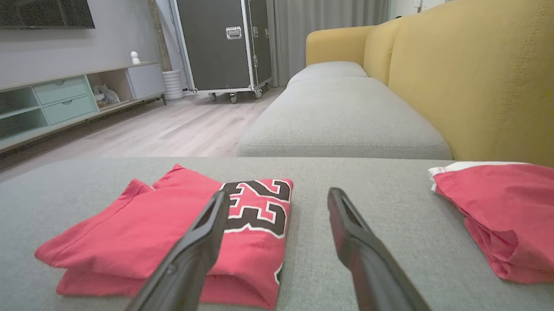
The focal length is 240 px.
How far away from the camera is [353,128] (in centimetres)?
62.8

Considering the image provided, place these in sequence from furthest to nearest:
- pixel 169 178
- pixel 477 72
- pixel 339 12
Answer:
pixel 339 12 > pixel 477 72 > pixel 169 178

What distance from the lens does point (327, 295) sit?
0.184 metres

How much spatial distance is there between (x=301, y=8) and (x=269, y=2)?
419 mm

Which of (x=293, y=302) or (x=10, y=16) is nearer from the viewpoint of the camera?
(x=293, y=302)

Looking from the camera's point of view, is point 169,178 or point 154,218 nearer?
point 154,218

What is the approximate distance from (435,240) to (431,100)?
67.6 cm

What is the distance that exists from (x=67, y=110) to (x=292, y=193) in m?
2.281

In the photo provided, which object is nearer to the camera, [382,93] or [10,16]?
[382,93]

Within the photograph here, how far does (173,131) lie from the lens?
1.937 m

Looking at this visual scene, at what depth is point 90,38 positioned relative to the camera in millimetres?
2355

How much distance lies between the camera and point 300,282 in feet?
0.640

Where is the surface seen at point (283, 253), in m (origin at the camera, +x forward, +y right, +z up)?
(0.200, 0.005, -0.084)

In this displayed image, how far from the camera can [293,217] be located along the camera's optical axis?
26.9 cm

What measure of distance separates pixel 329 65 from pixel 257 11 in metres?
1.133

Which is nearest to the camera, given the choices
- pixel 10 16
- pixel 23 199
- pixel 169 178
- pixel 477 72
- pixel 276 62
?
pixel 169 178

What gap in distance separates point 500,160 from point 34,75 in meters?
2.820

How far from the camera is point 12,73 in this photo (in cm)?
172.3

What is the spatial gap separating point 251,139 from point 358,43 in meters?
2.259

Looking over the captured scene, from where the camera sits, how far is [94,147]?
176.3 cm

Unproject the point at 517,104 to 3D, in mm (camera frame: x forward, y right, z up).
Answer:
(452, 454, 97)

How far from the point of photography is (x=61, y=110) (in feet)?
5.930

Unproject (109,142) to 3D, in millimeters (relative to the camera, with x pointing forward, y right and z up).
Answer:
(1827, -1272, 97)
